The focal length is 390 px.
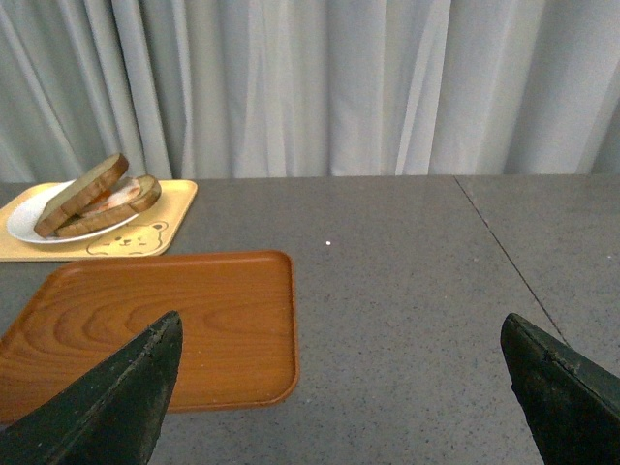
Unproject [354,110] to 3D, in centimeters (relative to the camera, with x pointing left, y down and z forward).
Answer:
(-7.3, -20.9, 63.9)

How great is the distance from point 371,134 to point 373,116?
32 millimetres

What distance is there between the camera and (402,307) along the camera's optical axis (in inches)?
17.28

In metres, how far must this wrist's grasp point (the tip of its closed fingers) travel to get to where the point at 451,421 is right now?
0.29

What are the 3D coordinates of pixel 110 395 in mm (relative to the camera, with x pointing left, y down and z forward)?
(36, 29, 69)

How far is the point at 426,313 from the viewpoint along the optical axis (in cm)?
43.1

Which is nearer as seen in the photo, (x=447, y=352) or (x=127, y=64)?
(x=447, y=352)

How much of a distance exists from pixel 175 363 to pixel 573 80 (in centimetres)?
75.5

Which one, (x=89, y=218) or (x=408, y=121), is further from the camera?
(x=408, y=121)

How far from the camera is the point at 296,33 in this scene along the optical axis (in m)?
0.60

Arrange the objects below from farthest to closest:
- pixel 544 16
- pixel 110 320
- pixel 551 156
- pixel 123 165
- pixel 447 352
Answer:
pixel 551 156, pixel 544 16, pixel 123 165, pixel 110 320, pixel 447 352

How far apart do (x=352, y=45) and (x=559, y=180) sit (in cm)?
46.5

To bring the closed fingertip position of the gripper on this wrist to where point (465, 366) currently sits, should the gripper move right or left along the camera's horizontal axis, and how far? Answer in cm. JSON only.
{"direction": "right", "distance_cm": 14.3}

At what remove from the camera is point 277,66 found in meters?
0.62

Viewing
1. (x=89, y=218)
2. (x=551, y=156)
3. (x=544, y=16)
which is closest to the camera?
(x=89, y=218)

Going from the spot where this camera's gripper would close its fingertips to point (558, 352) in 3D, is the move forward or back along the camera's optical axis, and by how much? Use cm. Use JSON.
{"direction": "back", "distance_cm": 1.9}

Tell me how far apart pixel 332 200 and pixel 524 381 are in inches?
22.72

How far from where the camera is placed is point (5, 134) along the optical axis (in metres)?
0.69

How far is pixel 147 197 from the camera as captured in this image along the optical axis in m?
0.55

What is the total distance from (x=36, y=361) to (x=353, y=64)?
1.841 feet

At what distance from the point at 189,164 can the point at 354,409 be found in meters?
0.55

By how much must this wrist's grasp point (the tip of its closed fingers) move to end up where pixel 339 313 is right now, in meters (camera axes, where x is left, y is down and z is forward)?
(-0.025, 0.063, 0.332)

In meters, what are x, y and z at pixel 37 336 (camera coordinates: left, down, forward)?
(0.293, 0.107, 0.410)

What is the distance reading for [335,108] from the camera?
653mm

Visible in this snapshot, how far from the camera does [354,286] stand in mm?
470

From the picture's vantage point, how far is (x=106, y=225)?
21.16 inches

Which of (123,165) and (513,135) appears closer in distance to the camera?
(123,165)
